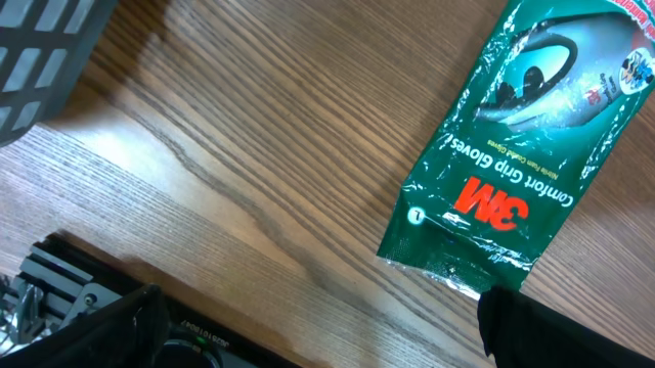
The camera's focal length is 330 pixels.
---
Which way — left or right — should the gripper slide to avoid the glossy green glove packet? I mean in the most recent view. left
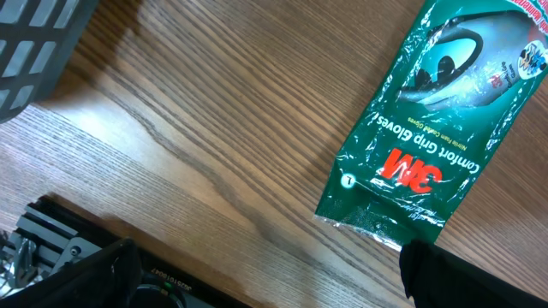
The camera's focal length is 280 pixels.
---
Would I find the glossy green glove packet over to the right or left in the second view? right
